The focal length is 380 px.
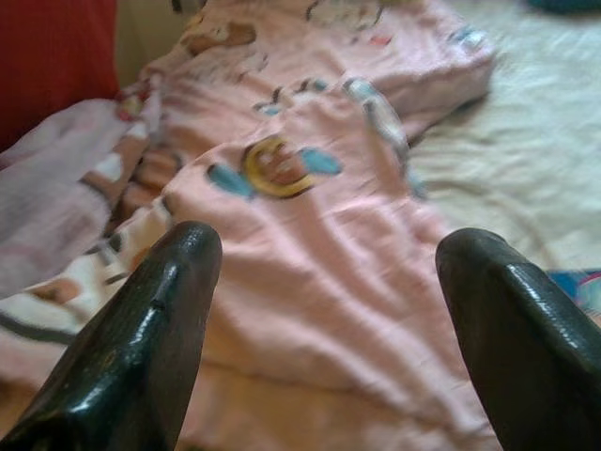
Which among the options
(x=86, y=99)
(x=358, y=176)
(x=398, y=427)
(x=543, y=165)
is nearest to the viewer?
(x=398, y=427)

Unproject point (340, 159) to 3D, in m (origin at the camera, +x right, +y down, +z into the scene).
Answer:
(0.040, -0.069, 0.392)

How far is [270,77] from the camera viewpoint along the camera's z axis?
2.108ft

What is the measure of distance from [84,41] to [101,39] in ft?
0.134

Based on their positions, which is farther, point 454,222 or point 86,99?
point 86,99

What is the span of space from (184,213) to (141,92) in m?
0.423

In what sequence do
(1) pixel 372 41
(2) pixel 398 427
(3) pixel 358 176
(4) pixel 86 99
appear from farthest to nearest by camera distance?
(1) pixel 372 41, (4) pixel 86 99, (3) pixel 358 176, (2) pixel 398 427

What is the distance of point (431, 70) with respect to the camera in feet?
1.729

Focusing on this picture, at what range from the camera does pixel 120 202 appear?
0.391 metres

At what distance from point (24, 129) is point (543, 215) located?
1.961 ft

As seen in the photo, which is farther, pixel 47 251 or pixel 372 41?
pixel 372 41

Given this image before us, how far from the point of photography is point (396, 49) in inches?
29.10

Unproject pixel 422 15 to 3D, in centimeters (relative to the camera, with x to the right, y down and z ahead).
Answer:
(27.7, -48.6, 87.1)

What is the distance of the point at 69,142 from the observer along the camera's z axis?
0.398m

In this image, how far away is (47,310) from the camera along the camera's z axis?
25.1 centimetres

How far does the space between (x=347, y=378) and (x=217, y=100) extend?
1.539 ft

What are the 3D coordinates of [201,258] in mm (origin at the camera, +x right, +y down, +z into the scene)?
(-23, 7, 89)

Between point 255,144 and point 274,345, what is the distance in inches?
7.45

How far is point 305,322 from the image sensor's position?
260 mm

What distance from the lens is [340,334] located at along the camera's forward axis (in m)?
0.258

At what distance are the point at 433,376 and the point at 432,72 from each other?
428 millimetres

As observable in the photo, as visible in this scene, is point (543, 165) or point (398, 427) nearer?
point (398, 427)

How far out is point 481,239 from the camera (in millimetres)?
88
